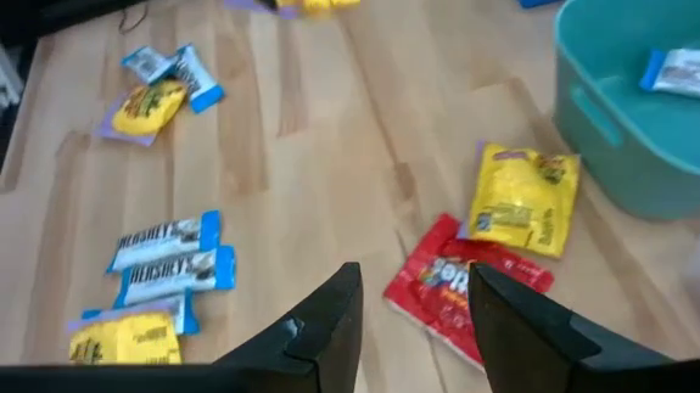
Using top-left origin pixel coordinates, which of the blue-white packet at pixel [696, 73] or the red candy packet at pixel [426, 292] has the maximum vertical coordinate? the red candy packet
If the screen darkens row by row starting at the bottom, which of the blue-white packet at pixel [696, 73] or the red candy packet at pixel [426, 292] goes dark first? the red candy packet
